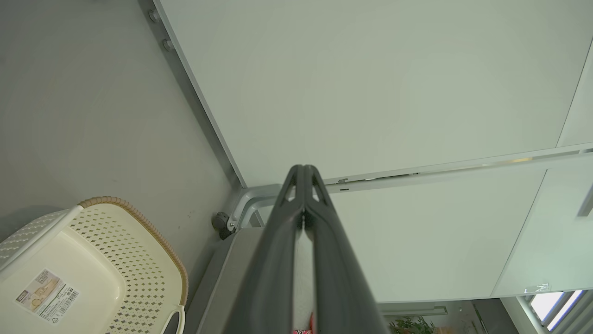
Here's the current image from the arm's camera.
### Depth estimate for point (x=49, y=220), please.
Approximately 29.4 cm

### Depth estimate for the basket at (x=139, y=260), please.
Approximately 44.8 cm

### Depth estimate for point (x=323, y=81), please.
Approximately 68.8 cm

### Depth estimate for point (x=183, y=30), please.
Approximately 64.2 cm

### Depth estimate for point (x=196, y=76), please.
Approximately 71.4 cm

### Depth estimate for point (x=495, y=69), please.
Approximately 62.1 cm

